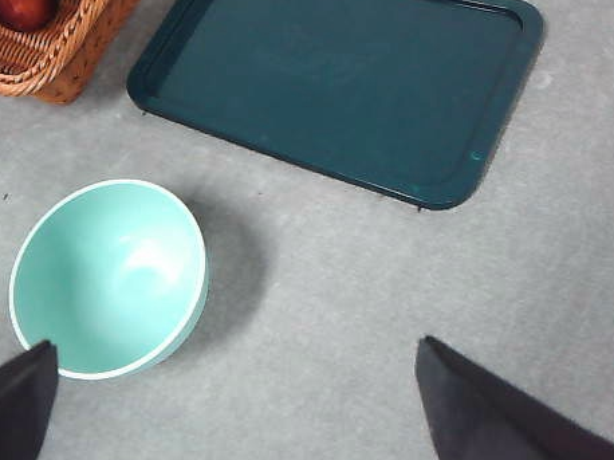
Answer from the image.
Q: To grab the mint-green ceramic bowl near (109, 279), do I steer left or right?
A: left
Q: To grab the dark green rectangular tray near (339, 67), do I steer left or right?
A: right
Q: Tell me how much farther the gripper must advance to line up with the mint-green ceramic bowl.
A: 25.2 cm
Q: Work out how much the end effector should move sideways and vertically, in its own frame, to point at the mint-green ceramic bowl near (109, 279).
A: left by 8.5 cm / down by 11.3 cm
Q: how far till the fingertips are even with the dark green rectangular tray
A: 33.2 cm
